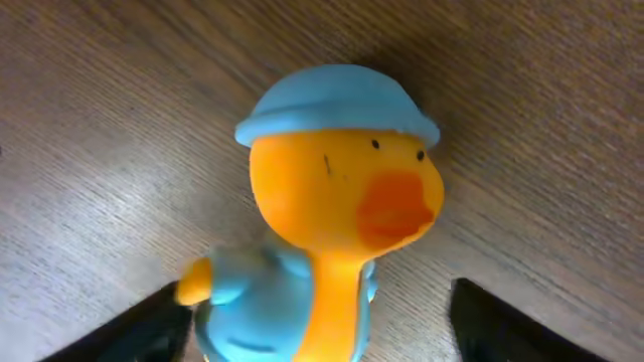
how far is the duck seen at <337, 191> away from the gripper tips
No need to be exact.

Around 4cm

